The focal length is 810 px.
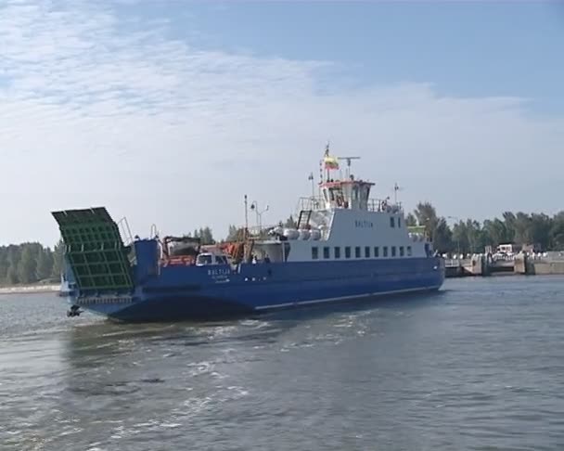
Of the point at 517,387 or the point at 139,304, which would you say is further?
the point at 139,304

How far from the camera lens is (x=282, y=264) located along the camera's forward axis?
129ft

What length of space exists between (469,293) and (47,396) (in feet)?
128

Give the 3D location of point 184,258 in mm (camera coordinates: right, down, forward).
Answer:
(-4312, 1451, 35719)

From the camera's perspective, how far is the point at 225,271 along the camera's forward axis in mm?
35594

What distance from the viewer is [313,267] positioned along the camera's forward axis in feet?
137

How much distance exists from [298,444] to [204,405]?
353 cm

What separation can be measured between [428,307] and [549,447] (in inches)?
1106

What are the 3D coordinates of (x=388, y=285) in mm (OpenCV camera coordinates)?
(6408, 3610, 48906)

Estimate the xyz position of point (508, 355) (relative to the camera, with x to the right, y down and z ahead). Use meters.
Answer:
(5.68, 3.27, 20.31)

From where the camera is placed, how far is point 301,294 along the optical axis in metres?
40.6

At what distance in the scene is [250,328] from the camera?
30.8 metres

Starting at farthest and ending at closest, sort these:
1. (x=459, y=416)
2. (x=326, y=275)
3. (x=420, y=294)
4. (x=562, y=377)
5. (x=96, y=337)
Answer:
(x=420, y=294) → (x=326, y=275) → (x=96, y=337) → (x=562, y=377) → (x=459, y=416)

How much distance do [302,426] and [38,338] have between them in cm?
2091

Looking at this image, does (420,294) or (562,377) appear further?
(420,294)

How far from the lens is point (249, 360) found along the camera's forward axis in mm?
21750

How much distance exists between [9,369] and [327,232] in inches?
960

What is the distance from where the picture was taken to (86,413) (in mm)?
15539

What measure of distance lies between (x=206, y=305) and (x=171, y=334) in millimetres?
5594

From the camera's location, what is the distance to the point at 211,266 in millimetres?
34750

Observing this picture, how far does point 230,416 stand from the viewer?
1478 cm

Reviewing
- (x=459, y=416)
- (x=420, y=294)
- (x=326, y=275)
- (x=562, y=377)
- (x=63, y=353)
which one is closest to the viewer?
(x=459, y=416)

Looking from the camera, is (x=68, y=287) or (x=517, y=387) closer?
(x=517, y=387)
